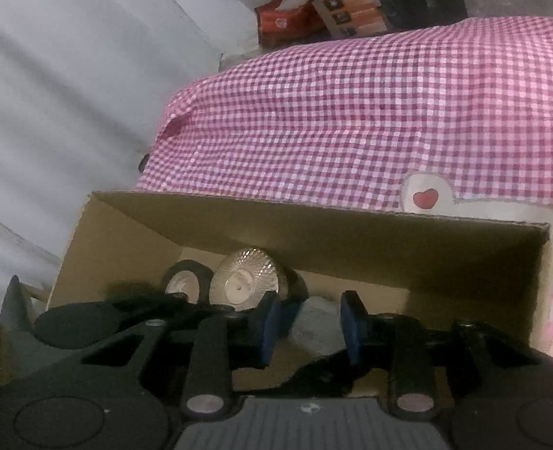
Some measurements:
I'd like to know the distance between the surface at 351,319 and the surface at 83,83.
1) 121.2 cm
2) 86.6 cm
1) 121.2 cm
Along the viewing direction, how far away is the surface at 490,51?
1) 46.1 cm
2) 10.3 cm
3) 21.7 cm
3) 21.7 cm
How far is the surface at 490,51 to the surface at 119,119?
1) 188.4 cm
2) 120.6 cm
2) 120.6 cm
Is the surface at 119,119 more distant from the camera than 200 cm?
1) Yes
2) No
2) No
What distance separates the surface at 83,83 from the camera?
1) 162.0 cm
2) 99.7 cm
2) 99.7 cm
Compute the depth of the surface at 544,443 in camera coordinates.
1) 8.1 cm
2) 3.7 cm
2) 3.7 cm
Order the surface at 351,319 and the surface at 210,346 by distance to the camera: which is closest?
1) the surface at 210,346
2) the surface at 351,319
1) the surface at 210,346
